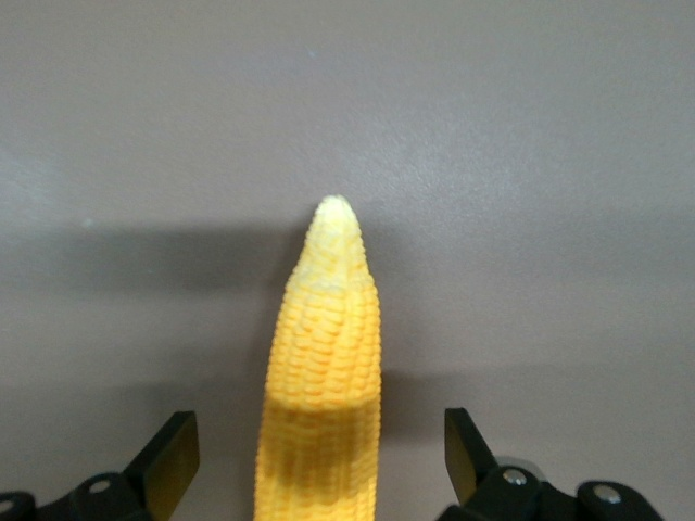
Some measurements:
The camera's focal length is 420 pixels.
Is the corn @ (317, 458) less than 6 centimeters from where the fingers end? yes
